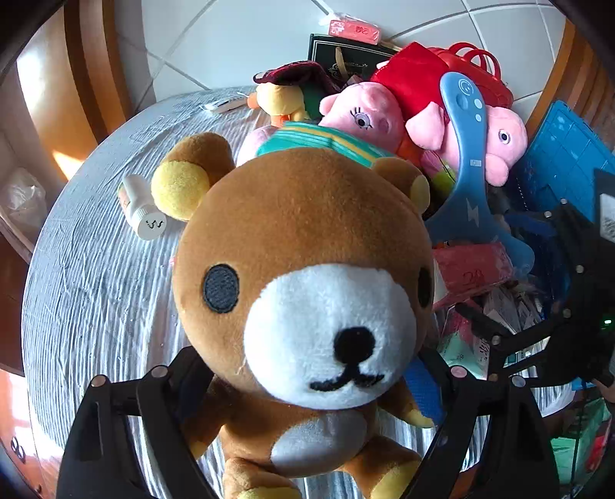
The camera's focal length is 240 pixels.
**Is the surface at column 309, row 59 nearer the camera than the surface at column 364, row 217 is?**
No.

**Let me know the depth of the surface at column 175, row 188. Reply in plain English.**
7.4 cm.

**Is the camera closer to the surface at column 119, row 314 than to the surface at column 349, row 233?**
No.

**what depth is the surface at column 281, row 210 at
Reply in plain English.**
The depth is 6.2 cm.

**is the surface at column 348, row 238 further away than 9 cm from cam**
No.

